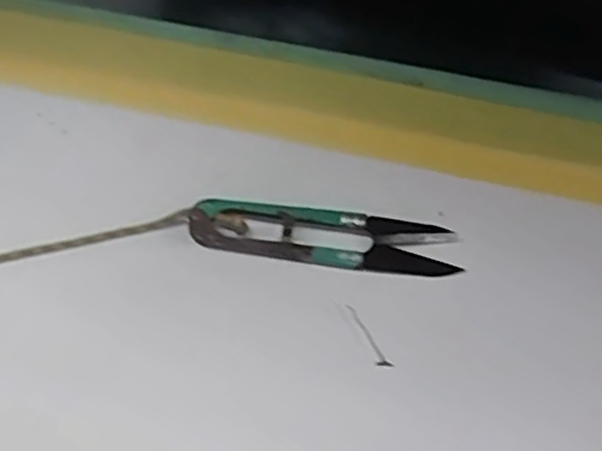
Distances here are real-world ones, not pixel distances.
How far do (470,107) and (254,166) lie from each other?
9.6 centimetres

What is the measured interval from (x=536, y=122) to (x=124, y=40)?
186 millimetres

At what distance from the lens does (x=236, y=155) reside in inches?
12.09

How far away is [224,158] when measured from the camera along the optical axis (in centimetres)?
30.7

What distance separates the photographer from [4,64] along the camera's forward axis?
32.6 cm

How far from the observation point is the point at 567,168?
29.7 cm

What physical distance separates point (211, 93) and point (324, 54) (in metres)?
0.054

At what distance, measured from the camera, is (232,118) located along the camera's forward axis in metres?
0.308

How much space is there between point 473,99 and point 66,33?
186 mm

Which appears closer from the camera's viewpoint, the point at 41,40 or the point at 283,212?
the point at 283,212

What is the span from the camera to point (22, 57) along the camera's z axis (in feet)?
1.068

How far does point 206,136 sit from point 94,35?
0.074 meters

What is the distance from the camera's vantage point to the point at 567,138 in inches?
11.93

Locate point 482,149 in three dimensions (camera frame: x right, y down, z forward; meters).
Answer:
(0.076, -0.032, 0.299)

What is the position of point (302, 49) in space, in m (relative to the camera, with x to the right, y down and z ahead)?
(0.001, -0.079, 0.323)

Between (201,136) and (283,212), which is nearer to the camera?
(283,212)

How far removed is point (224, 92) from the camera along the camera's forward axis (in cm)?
31.2

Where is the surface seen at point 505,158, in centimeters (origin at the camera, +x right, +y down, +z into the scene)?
(8.5, -2.8, 29.8)

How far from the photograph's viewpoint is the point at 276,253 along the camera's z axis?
274 millimetres

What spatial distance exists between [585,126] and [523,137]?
0.092 feet
